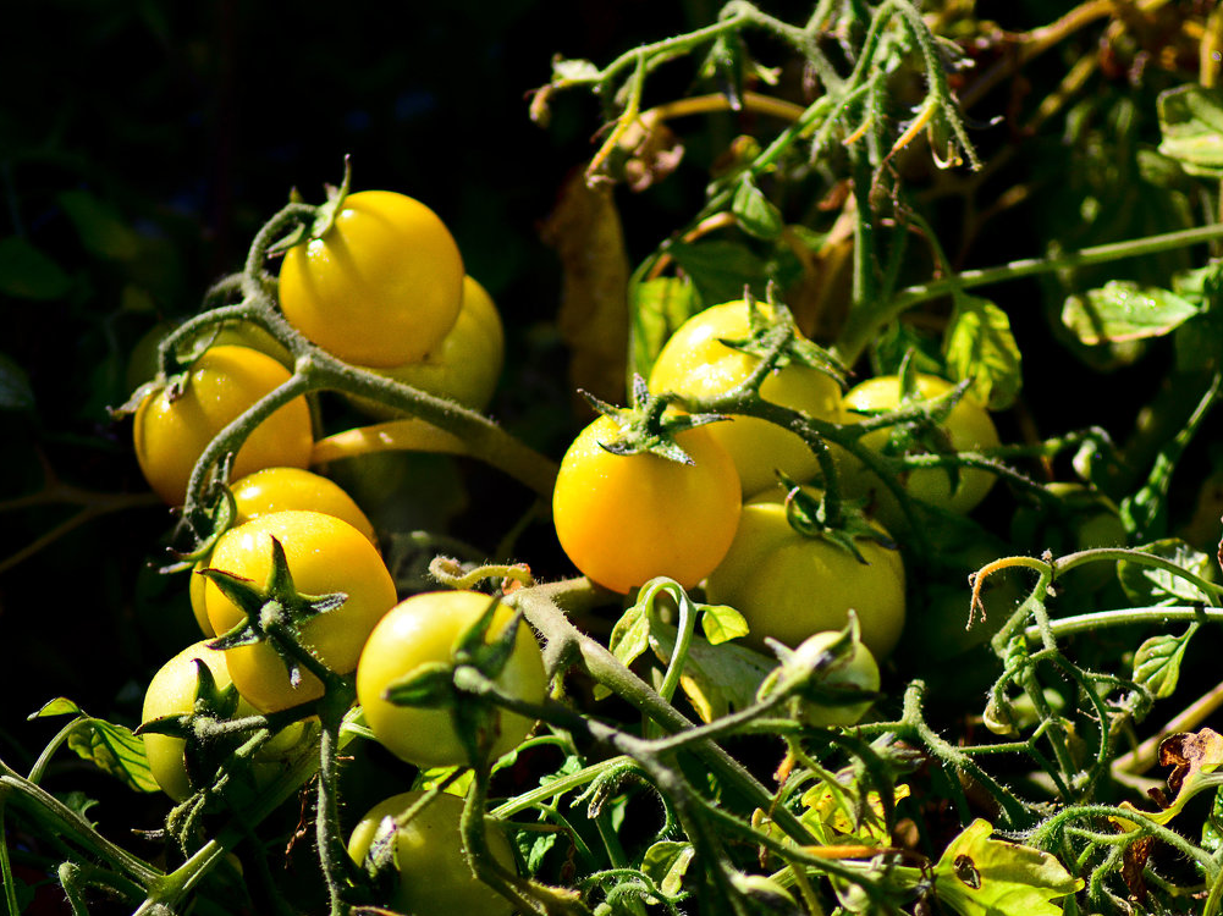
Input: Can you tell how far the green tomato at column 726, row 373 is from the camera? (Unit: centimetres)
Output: ~24.3 cm
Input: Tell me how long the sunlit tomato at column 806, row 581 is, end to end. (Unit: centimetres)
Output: ~2.9 cm
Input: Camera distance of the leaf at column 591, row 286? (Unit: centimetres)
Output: ~30.9 cm
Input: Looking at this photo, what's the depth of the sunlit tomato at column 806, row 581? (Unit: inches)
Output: ~9.3 in
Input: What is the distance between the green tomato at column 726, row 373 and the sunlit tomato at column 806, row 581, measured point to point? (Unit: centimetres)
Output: ~3.5 cm
